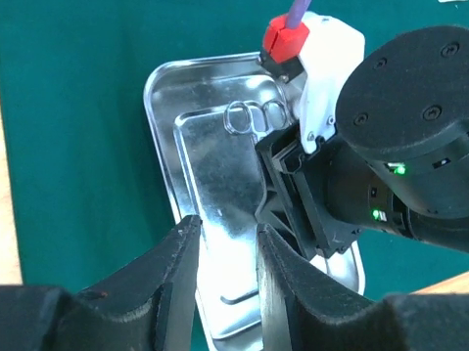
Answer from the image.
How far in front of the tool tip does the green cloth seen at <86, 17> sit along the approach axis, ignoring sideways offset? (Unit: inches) 8.2 inches
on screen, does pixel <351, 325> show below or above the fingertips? Below
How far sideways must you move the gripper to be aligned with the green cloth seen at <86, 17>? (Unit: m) Left by 0.116 metres
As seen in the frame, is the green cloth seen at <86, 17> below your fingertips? No
